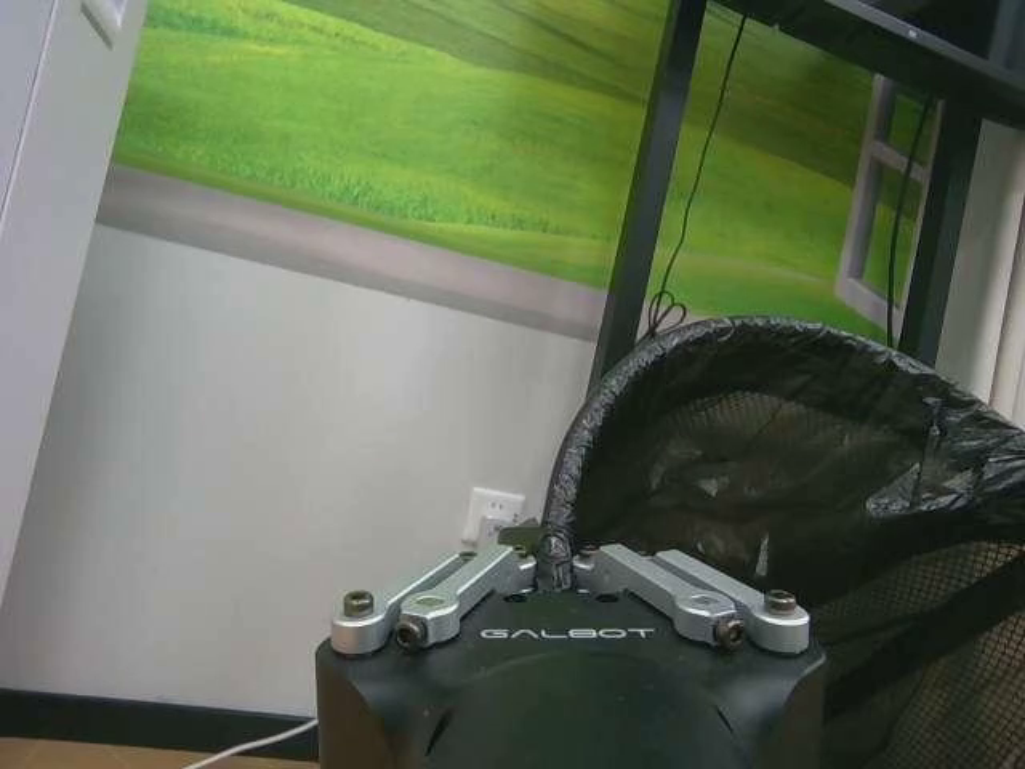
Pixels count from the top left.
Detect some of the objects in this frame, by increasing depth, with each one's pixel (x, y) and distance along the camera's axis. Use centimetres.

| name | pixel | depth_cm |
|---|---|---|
| white wall socket | [490, 511] | 95.6 |
| black metal frame | [956, 143] | 100.5 |

